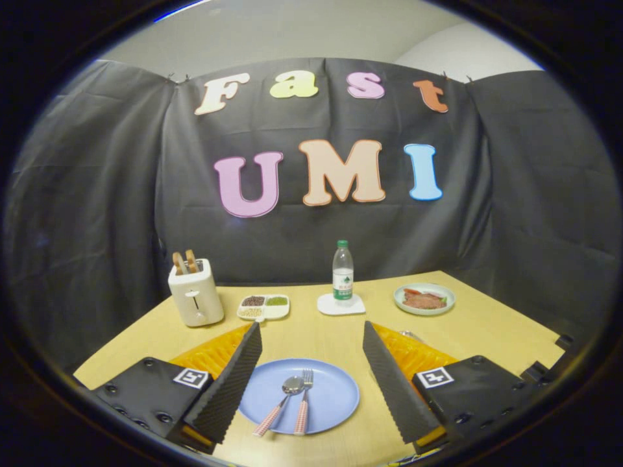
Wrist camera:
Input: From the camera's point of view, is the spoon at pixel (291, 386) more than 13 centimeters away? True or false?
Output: True
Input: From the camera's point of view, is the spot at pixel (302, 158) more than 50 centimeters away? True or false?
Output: True
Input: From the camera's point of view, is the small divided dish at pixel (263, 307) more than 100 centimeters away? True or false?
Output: False
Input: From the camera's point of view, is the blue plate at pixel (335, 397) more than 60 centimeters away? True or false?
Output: False
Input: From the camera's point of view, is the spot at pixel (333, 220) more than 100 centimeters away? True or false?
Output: False
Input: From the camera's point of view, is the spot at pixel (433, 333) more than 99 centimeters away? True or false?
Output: False
